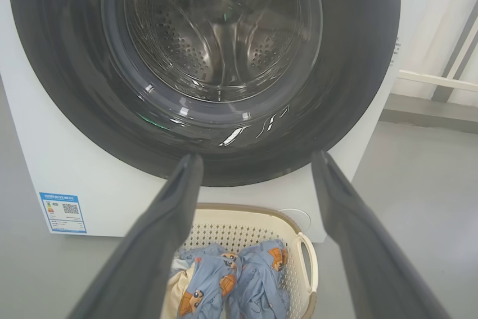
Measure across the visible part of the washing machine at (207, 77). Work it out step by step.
Actual size ≈ 60.9 cm
Edge pixels: (2, 77), (395, 77)
Size in pixels = 395 − 2 = 393 px
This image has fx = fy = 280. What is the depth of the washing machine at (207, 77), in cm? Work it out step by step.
Distance from the camera = focal length × actual size ÷ size in pixels = 280 × 60.9 ÷ 393 = 43.4 cm
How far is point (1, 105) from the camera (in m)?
0.952
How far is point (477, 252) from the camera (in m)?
0.770
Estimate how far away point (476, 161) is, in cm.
124.1
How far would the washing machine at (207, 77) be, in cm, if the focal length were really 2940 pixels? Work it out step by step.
Distance from the camera = focal length × actual size ÷ size in pixels = 2940 × 60.9 ÷ 393 = 455.6 cm
